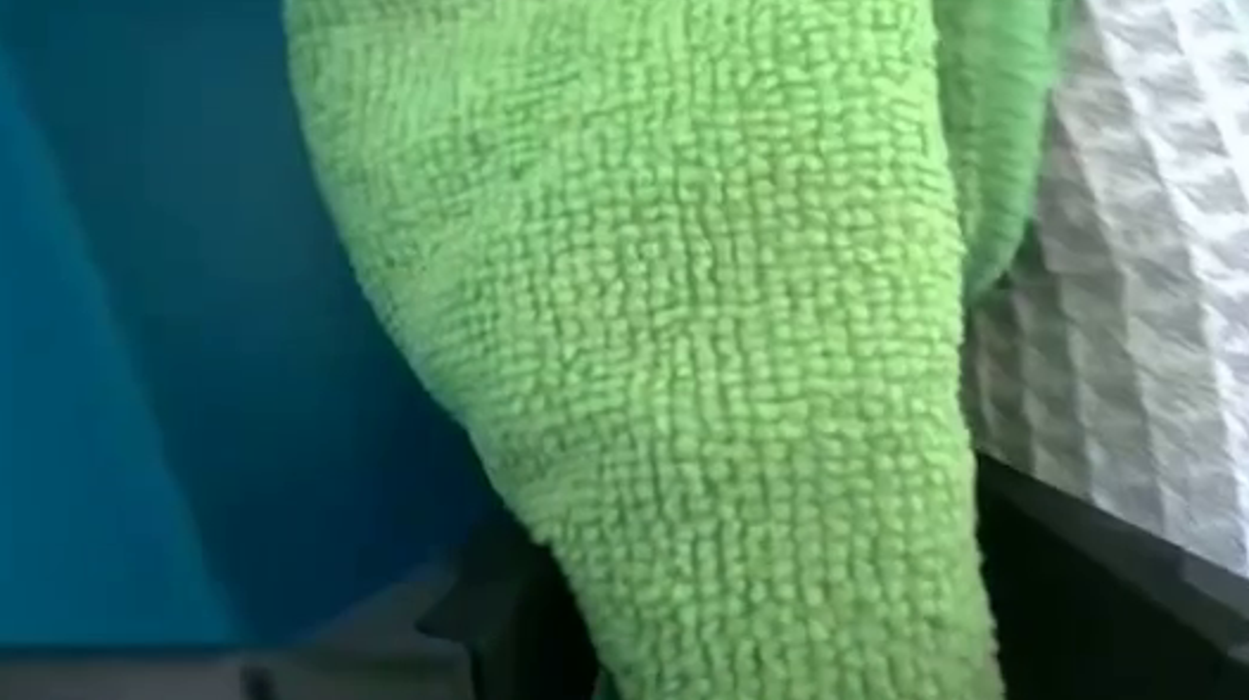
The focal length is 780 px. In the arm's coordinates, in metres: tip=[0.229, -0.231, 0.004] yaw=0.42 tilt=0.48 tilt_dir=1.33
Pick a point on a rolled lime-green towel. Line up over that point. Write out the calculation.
Rolled lime-green towel: at (720, 340)
Where the gripper would land: (768, 496)
Error right in the image ≈ -0.020 m
Error up in the image ≈ 0.020 m
Image right, in the arm's axes = (cos(yaw), sin(yaw)) = (cos(0.42), sin(0.42)) = (0.913, 0.408)
Image up, in the arm's axes = (-sin(yaw), cos(yaw)) = (-0.408, 0.913)
Move = error right * image right + error up * image up = -0.020 * (0.913, 0.408) + 0.020 * (-0.408, 0.913) = (-0.026, 0.010) m
New position = tip + move = (0.229, -0.231) + (-0.026, 0.010) = (0.203, -0.221) m
Length of the move = sqrt((-0.026)^2 + 0.010^2) = 0.028 m
Already lined up (within 0.02 m)? 0.028 >= 0.02, so no
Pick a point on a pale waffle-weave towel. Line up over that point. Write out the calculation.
Pale waffle-weave towel: at (1221, 245)
Where the gripper would land: (768, 496)
Error right in the image ≈ 0.049 m
Error up in the image ≈ 0.034 m
Image right, in the arm's axes = (cos(yaw), sin(yaw)) = (cos(0.42), sin(0.42)) = (0.913, 0.408)
Image up, in the arm's axes = (-sin(yaw), cos(yaw)) = (-0.408, 0.913)
Move = error right * image right + error up * image up = 0.049 * (0.913, 0.408) + 0.034 * (-0.408, 0.913) = (0.031, 0.051) m
New position = tip + move = (0.229, -0.231) + (0.031, 0.051) = (0.260, -0.180) m
Length of the move = sqrt(0.031^2 + 0.051^2) = 0.060 m
Already lined up (within 0.02 m)? 0.060 >= 0.02, so no
